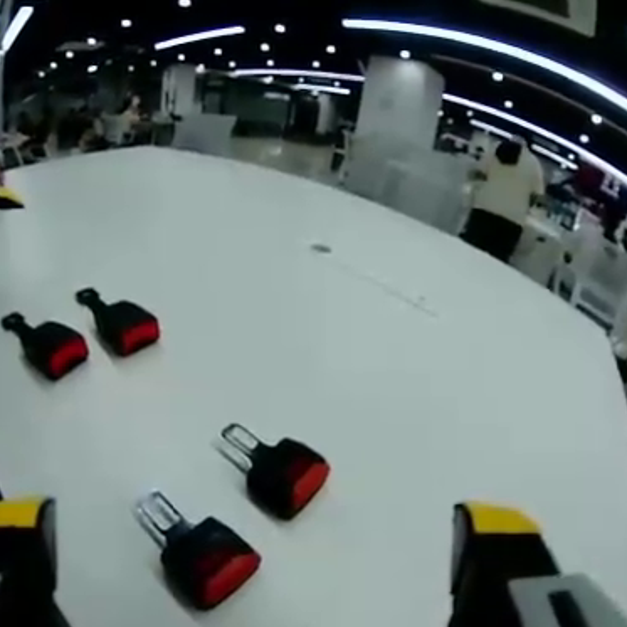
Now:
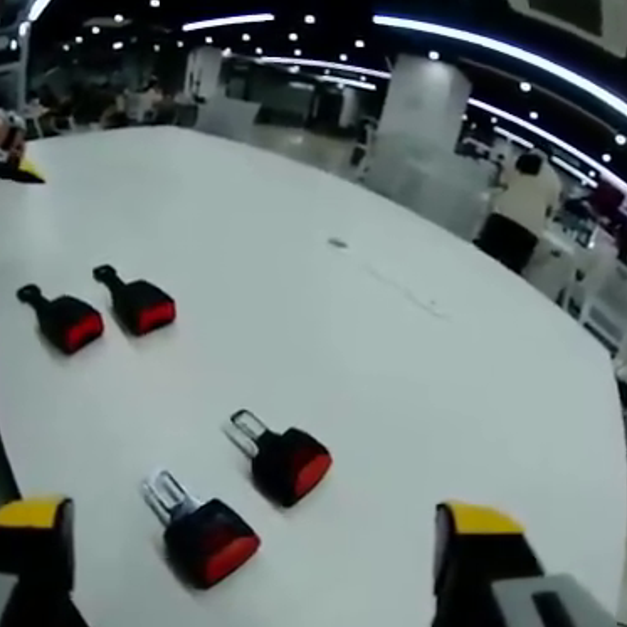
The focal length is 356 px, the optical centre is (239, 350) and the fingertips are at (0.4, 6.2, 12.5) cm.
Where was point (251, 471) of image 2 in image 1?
[246, 486]
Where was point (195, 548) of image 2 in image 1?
[194, 569]
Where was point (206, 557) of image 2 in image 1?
[205, 578]
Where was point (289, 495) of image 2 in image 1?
[288, 507]
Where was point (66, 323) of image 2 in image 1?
[50, 349]
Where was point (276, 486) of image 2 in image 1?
[273, 500]
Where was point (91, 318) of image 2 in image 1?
[75, 342]
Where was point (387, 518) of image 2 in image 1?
[392, 524]
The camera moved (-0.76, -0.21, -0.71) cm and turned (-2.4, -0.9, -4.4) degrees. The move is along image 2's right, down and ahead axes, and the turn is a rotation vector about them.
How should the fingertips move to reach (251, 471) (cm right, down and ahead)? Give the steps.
Match in image 1: (246, 486)
Lens distortion: small
Without the rotation = (246, 486) rotated by (2.4, 0.9, 4.4) degrees = (242, 470)
Shift in x = 242 - 251 = -9 px, too small to triangulate
Depth by eye: about 26.8 cm
Right of the camera: about 1.0 cm
Down from the camera: about 9.5 cm
Offset = (right, down, depth) - fingertips = (1.0, 9.5, 26.8) - (0.4, 6.2, 12.5) = (0.6, 3.3, 14.3) cm
If I closed now, would that point be between the fingertips? no
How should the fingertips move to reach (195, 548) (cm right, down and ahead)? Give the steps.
Match in image 1: (194, 569)
Lens distortion: too large to triangulate
Depth by eye: about 18.9 cm
Right of the camera: about -2.6 cm
Down from the camera: about 11.9 cm
Offset = (right, down, depth) - fingertips = (-2.6, 11.9, 18.9) - (0.4, 6.2, 12.5) = (-3.0, 5.7, 6.4) cm
If I closed now, would that point be between the fingertips? no
